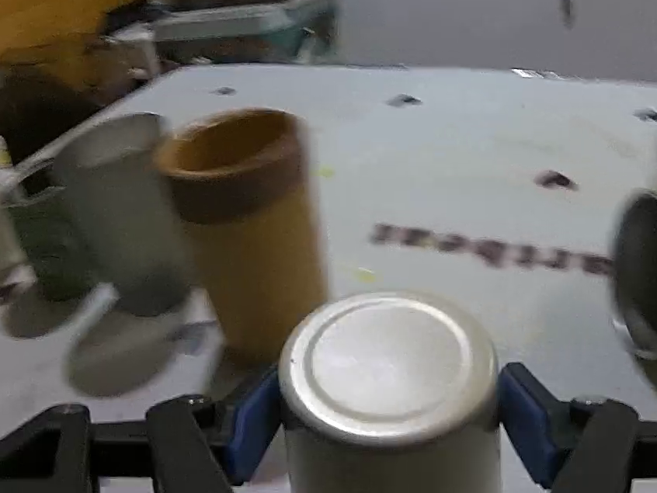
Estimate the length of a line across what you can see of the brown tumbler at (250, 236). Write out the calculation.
Real span ≈ 6.1 cm
Opposite edges: (193, 258), (313, 213)
Span in the image = √((313 - 193)² + (258 - 213)²) = 128 px
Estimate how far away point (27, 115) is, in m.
0.925
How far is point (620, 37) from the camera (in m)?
1.096
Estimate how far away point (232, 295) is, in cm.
27.1
